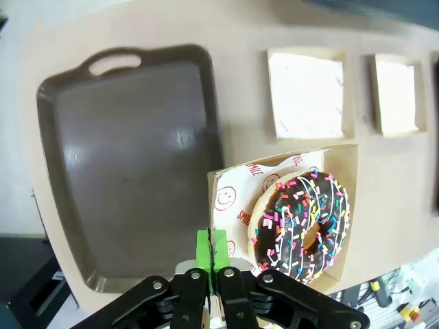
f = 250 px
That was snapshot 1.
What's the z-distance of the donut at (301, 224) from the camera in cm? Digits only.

15.8

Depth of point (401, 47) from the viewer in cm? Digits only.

34.8

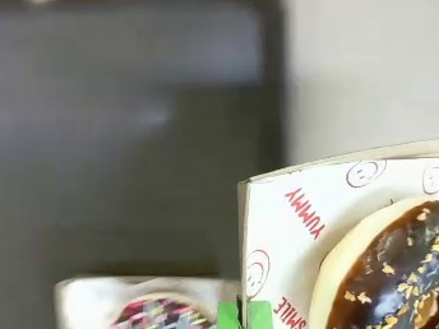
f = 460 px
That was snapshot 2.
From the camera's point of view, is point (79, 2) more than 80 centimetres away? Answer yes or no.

no

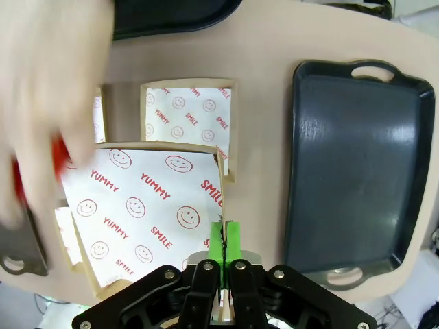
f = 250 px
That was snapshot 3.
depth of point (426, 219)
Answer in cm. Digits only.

41.1

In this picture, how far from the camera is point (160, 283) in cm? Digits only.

9.5

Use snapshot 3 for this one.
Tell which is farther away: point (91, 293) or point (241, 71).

point (91, 293)

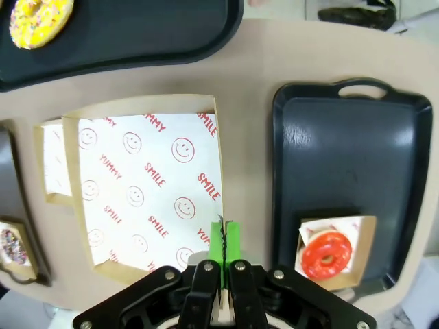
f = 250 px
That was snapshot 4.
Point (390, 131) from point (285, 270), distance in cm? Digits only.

36.2

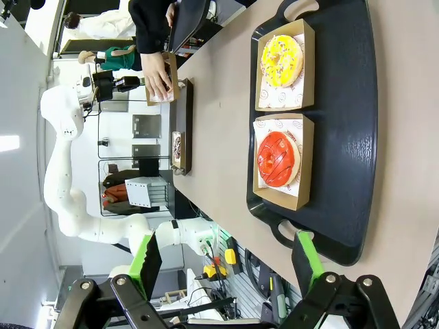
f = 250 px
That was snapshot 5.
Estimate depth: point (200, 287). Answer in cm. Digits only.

113.4

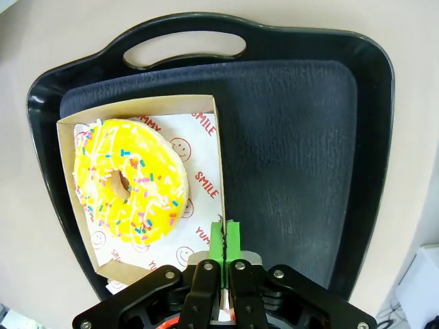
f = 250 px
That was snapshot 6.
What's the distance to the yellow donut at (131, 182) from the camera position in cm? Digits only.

16.0

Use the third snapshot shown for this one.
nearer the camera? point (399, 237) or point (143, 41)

point (143, 41)

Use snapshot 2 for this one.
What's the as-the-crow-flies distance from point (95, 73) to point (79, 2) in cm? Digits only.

5.4

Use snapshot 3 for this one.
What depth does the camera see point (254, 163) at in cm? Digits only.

37.6

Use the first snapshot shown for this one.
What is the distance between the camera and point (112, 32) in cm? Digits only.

32.8

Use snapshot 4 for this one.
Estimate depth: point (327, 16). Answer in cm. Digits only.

92.1

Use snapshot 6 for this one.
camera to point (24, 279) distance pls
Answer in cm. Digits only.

32.3

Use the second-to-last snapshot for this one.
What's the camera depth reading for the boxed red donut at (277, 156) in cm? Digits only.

40.1

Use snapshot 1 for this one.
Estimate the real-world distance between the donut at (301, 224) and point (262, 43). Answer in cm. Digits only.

29.4

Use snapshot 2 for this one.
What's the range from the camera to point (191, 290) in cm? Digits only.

33.5

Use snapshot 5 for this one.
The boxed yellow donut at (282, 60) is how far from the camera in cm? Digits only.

37.5

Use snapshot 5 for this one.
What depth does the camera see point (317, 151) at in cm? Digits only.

36.2

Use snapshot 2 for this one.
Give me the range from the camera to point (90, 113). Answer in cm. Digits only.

32.8

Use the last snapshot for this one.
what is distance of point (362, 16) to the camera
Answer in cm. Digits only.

13.9

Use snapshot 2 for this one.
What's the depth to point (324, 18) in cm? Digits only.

32.9

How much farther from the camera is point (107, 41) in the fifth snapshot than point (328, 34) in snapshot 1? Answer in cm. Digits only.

368.6

